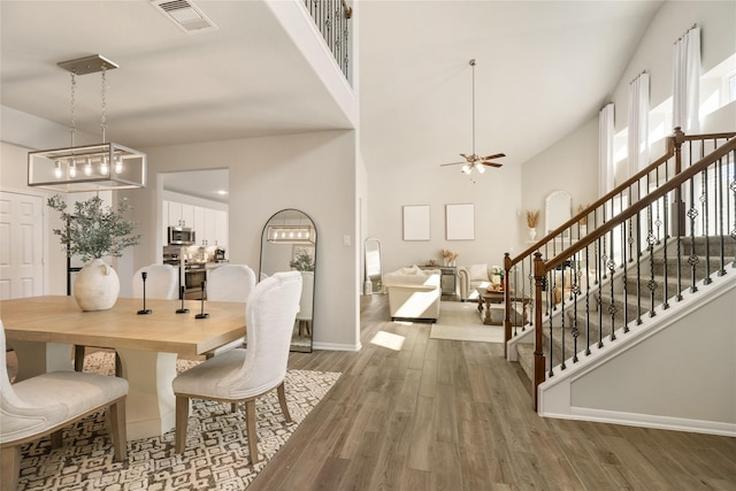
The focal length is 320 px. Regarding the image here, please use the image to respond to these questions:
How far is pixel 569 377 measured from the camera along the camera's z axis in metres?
2.17

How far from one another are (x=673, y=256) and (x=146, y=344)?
4280mm

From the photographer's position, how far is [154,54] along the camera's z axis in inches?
88.0

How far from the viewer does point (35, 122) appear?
11.3 feet

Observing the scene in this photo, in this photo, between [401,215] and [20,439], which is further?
[401,215]

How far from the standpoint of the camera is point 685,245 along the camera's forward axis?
3.03 m

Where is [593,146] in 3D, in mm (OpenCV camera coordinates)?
(4965, -2173, 6930)

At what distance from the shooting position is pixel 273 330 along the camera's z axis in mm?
1717

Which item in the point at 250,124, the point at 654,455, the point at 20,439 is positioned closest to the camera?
the point at 20,439

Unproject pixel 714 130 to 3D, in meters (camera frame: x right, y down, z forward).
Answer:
(4.13, -1.37, 3.75)

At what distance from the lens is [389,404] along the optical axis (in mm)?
2395

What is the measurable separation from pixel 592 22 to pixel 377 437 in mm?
5953

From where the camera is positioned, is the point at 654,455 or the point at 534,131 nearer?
the point at 654,455

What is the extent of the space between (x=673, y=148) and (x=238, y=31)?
4122 millimetres

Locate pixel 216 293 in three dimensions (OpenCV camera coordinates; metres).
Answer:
(-1.37, 0.44, 2.85)

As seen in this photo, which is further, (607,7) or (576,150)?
(576,150)

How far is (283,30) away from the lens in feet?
6.56

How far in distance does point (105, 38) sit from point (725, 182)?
6.38m

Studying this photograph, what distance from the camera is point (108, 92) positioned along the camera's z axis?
2.79m

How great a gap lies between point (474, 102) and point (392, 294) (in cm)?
383

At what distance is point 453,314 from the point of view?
5695 millimetres

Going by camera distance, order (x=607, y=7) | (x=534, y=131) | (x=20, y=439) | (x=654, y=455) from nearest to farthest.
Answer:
(x=20, y=439), (x=654, y=455), (x=607, y=7), (x=534, y=131)

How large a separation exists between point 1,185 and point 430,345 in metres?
5.21
